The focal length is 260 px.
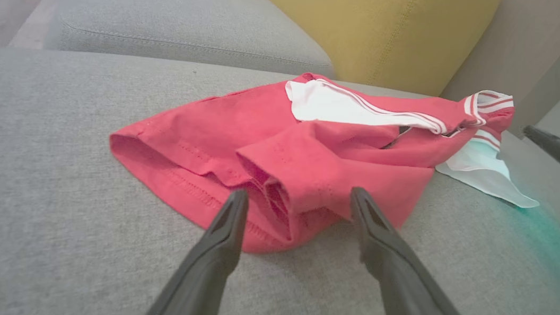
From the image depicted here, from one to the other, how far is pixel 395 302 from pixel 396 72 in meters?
0.644

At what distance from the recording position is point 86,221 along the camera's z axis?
0.130 meters

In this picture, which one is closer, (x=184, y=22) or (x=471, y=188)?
(x=471, y=188)

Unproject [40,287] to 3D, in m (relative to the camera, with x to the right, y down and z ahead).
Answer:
(-0.099, 0.053, 0.104)

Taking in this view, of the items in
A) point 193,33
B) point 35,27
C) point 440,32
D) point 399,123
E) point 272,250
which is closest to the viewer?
point 272,250

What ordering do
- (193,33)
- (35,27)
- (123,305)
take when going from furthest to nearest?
(35,27)
(193,33)
(123,305)

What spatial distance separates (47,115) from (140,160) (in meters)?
0.077

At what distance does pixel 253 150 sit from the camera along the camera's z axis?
0.149m

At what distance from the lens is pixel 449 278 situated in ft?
0.527

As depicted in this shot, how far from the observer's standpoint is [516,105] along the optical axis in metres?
0.573

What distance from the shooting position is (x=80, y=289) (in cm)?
10.8

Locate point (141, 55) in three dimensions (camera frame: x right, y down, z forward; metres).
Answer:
(-0.221, -0.162, 0.434)

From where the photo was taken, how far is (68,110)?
0.617ft

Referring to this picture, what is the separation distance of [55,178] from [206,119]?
91 millimetres

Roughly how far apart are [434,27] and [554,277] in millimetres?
535

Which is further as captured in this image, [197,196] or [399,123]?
[399,123]

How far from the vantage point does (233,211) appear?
0.298ft

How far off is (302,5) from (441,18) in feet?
1.450

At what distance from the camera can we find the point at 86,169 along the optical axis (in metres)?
0.152

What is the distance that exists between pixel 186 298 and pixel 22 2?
1.762m

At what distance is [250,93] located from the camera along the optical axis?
255mm

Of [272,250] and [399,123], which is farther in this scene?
[399,123]

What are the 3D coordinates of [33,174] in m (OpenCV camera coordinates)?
(-0.133, 0.009, 0.142)
